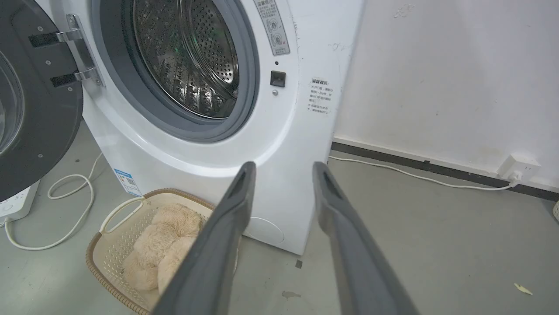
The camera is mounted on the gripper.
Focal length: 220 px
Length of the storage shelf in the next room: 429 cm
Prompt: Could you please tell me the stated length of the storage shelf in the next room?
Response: The storage shelf in the next room is stated to be 429 cm long.

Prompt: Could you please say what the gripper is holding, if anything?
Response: Nothing; it is empty.

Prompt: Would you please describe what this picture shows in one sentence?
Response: A gripper's two grey fingers reach toward a white front-loading washing machine with its door open, beside a woven basket of fluffy beige items on a grey floor.

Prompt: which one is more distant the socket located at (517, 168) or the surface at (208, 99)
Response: The farther one is the socket located at (517, 168).

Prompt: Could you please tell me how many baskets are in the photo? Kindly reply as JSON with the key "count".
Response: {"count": 1}

